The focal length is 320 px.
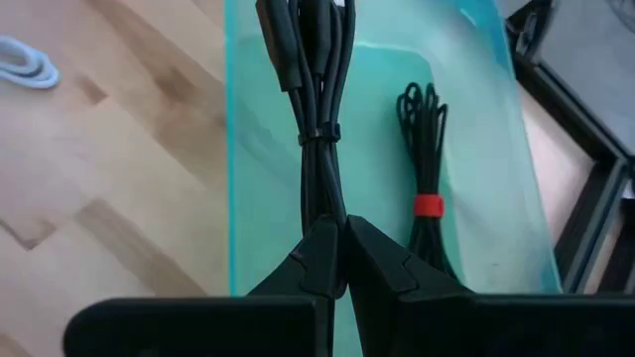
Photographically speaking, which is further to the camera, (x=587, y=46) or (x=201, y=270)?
(x=587, y=46)

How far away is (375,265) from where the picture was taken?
7.3 centimetres

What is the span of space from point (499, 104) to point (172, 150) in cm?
27.9

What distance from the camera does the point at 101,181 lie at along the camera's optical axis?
18.8cm

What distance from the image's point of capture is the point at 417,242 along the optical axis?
222 millimetres

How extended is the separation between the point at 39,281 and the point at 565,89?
42.3 centimetres

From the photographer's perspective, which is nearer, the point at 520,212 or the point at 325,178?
the point at 325,178

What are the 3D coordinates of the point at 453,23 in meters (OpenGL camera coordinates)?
(0.129, 0.145, -0.302)

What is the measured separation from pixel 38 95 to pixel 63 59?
2.6 centimetres

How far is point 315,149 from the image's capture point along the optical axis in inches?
4.15

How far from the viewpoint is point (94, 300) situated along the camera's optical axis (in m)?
0.175

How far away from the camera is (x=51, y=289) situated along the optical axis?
0.171 meters

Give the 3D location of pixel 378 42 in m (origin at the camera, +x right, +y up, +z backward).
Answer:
(0.052, 0.113, -0.268)

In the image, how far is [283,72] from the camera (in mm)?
105

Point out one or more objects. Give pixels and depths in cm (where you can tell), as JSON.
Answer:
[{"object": "green bin", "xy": [476, 149], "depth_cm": 27.6}, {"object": "red tie", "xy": [427, 206]}]

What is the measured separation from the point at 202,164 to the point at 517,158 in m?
0.266

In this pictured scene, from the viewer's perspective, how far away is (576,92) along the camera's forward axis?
1.063 feet

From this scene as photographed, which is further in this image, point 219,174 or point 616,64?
point 616,64
